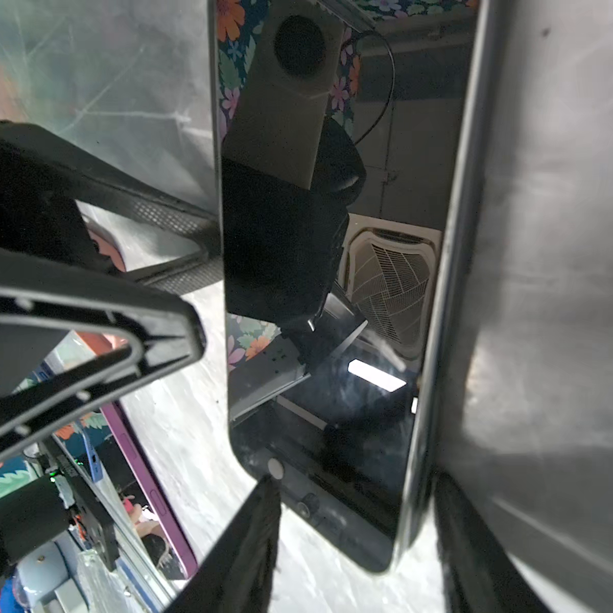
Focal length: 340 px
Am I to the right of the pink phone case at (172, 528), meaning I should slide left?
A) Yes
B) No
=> A) Yes
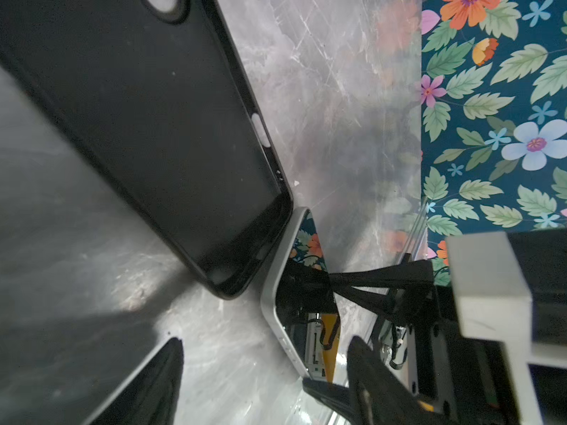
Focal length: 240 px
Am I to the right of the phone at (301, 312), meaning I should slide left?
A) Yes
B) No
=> B) No
